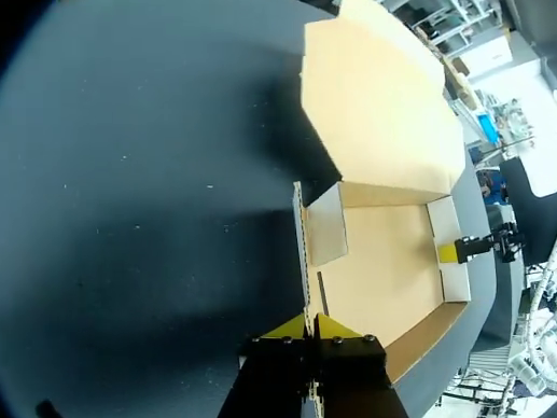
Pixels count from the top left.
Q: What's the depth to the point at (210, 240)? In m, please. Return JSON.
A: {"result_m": 0.132}
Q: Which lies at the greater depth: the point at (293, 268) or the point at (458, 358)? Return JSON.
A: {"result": "point at (458, 358)"}
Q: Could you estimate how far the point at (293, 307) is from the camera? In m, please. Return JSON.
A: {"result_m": 0.141}
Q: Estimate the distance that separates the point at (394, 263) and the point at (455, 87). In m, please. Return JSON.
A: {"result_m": 1.290}
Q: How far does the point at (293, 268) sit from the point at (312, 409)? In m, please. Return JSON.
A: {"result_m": 0.116}
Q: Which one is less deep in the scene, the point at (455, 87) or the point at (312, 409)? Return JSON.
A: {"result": "point at (312, 409)"}
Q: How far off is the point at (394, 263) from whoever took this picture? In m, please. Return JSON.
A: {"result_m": 0.196}
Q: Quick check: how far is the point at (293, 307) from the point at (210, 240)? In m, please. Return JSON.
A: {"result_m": 0.070}
